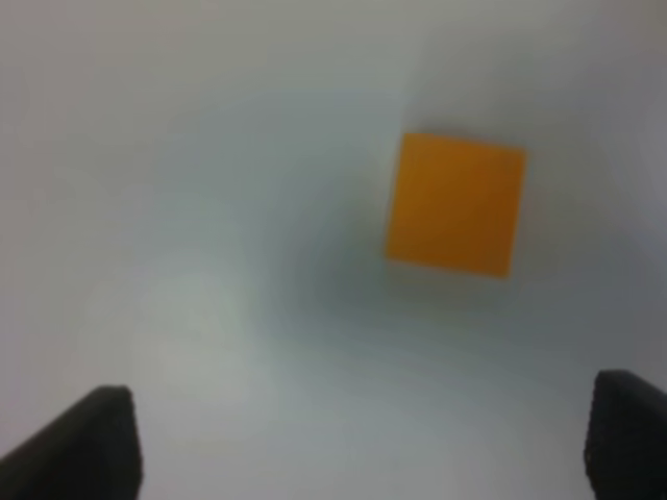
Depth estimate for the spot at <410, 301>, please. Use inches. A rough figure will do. I'd estimate 9 in.
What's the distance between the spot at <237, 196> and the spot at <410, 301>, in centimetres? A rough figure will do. About 8 cm, straight-line.
